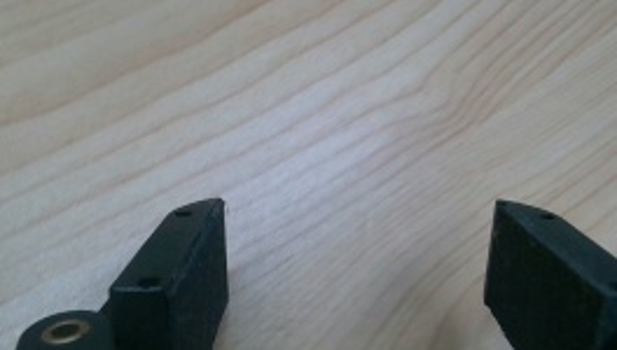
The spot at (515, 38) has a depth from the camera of 16.4 centimetres.
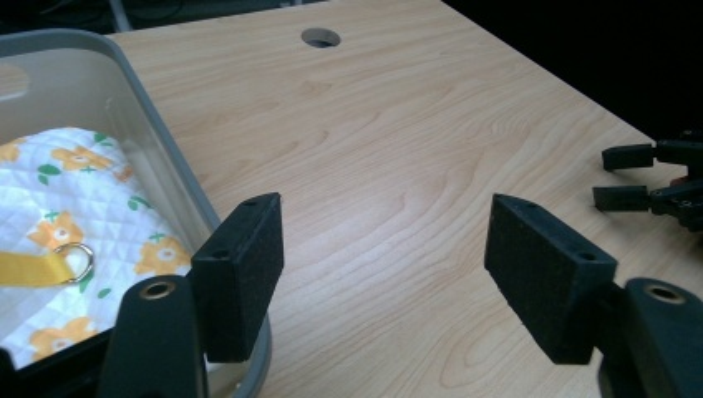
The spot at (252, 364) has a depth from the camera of 13.0 centimetres.
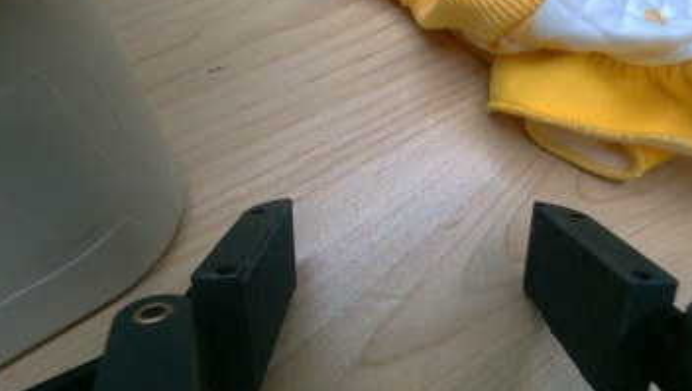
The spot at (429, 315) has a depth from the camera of 10.2 centimetres.
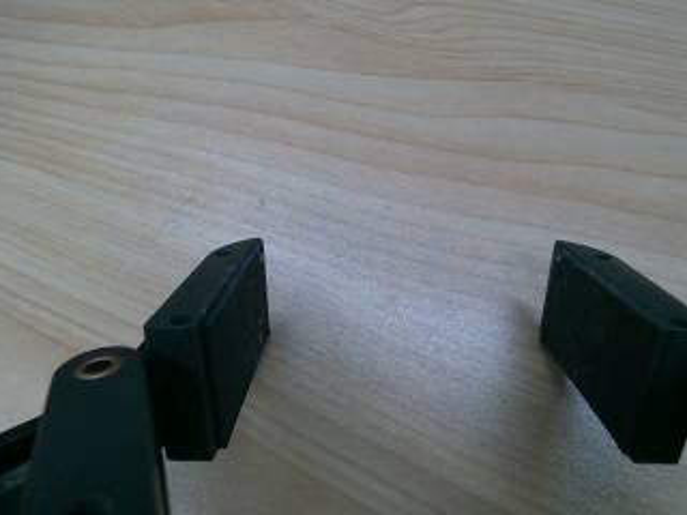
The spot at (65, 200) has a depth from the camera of 12.6 centimetres.
